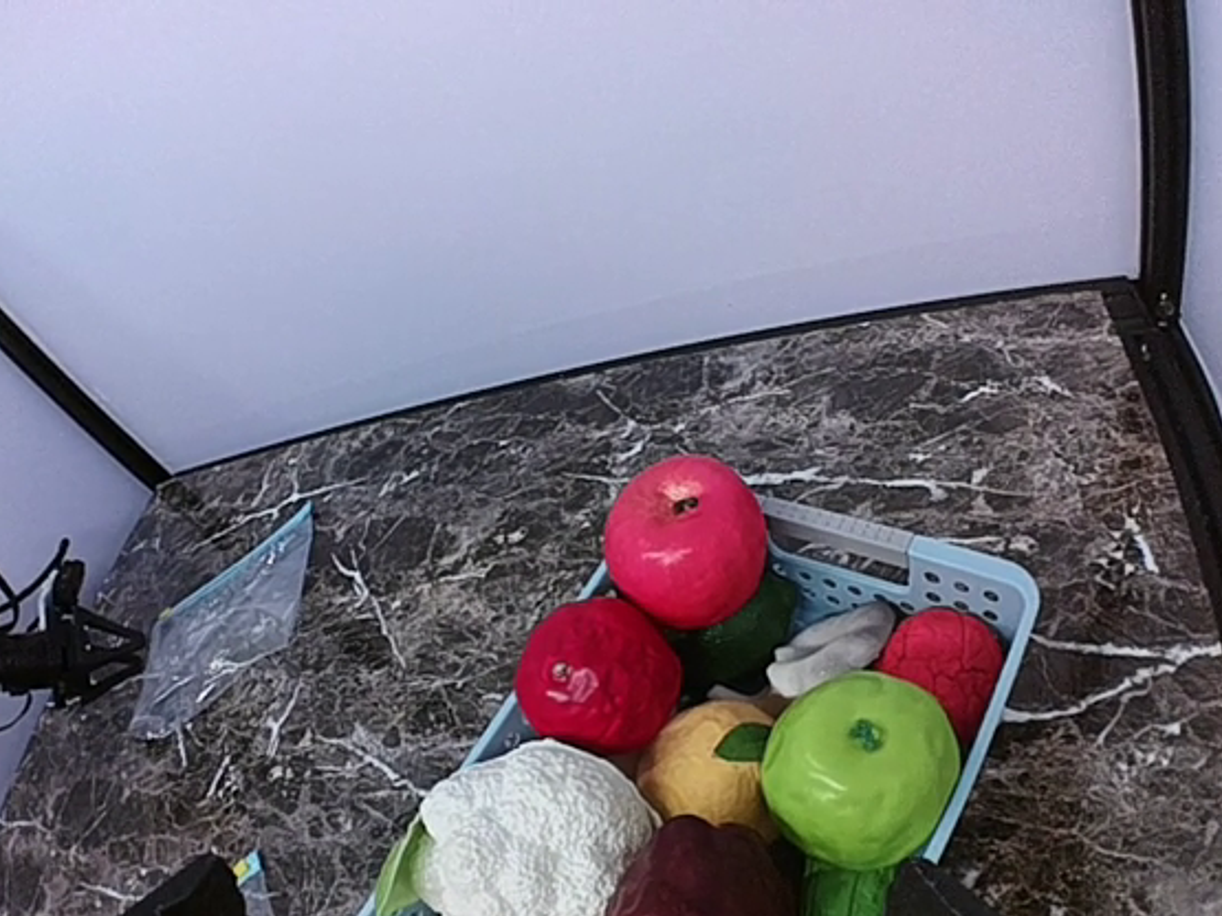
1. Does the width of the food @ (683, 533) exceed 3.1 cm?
Yep.
